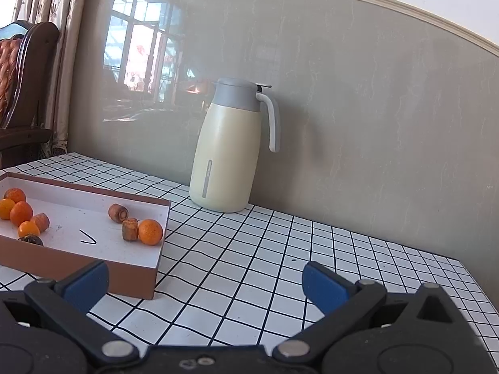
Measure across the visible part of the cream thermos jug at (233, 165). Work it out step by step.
Physical size ≈ 27.0 cm
Opposite edges: (224, 212), (252, 81)
Size in the image = √((252 − 224)² + (212 − 81)²) = 134 px
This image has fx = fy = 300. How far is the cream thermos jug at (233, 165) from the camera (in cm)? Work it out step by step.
Distance from the camera = focal length × physical size / size in the image = 300 × 27.0 / 134 = 60.4 cm
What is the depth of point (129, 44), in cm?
75.1
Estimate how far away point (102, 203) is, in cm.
50.4
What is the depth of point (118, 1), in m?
0.73
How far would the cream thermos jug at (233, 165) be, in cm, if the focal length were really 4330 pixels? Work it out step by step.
Distance from the camera = focal length × physical size / size in the image = 4330 × 27.0 / 134 = 872.5 cm
